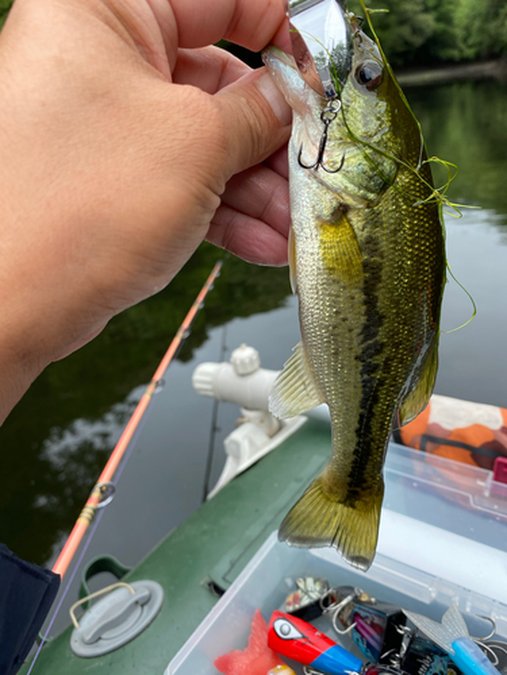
Q: How far back from the lens is the fishing lure near <367, 621>? Round it.
A: 14 inches.
Q: How far back from the lens is the surface at <375, 131>? Round it.
A: 11 inches.
Q: How far back from the lens is the surface at <180, 577>? Round it.
A: 18 inches.
Q: How far back from the lens is the surface at <93, 263>? Round it.
A: 10 inches.
Q: How far back from the lens is the surface at <70, 16>? Round it.
A: 9 inches.
